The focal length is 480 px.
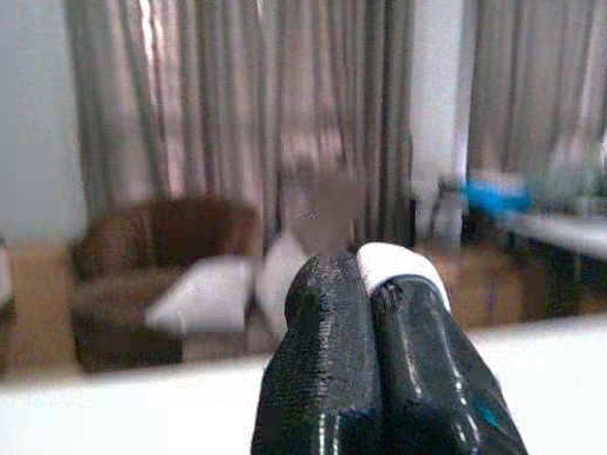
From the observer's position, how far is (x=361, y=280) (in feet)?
0.275

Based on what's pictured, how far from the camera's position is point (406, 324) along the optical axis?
0.232 feet

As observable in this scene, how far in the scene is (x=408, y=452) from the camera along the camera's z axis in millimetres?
61

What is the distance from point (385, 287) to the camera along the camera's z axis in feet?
0.265

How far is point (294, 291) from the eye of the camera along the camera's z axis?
0.086 m

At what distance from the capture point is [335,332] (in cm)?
6.7

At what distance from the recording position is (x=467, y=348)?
0.068 meters

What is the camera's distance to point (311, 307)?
73 mm
